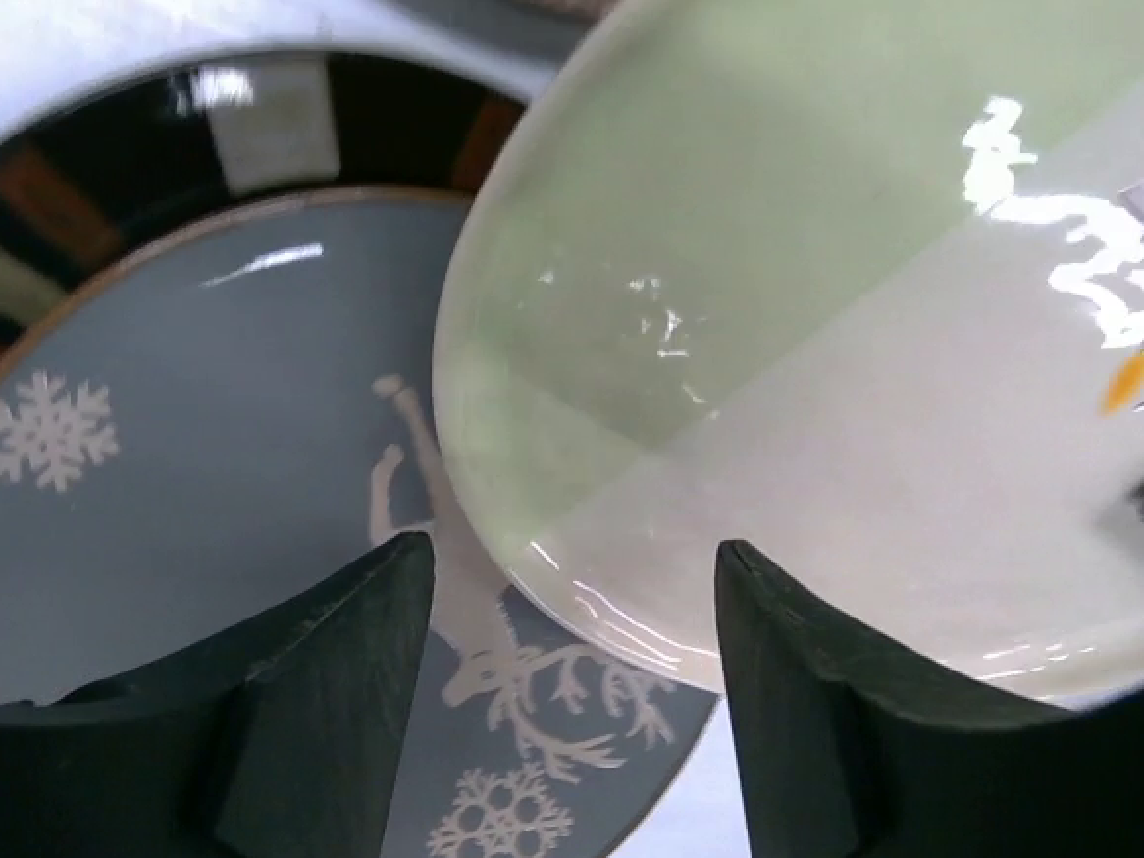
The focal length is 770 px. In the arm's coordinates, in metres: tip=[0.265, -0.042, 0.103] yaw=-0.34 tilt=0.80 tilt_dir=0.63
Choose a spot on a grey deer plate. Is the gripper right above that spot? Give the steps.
Grey deer plate: pixel (207, 432)
Going straight down, the gripper lands at: (548, 536)
Gap right in the image ≈ -0.058 m
Gap up in the image ≈ 0.017 m
Image right, in the arm's axes = (cos(yaw), sin(yaw)) = (cos(-0.34), sin(-0.34)) = (0.943, -0.333)
Image up, in the arm's axes = (-sin(yaw), cos(yaw)) = (0.333, 0.943)
Move = gap right × image right + gap up × image up = -0.058 × (0.943, -0.333) + 0.017 × (0.333, 0.943) = (-0.049, 0.035) m
Goal = tip + move = (0.265, -0.042) + (-0.049, 0.035) = (0.216, -0.007) m
Distance to move = √((-0.049)² + 0.035²) = 0.060 m
Lined up (within 0.02 m)? 0.060 ≥ 0.02, so no
